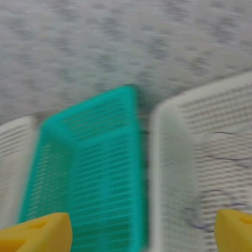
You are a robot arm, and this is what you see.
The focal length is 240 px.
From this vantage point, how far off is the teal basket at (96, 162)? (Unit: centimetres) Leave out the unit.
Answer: 58.6
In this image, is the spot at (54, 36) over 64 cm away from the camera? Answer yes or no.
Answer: No
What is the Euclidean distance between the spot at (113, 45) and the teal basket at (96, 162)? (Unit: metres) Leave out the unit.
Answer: 0.277
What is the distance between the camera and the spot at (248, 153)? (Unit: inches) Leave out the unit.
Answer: 16.0
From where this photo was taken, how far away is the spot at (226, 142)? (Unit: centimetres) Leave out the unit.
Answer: 43.9
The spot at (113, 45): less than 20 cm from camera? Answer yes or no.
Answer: No
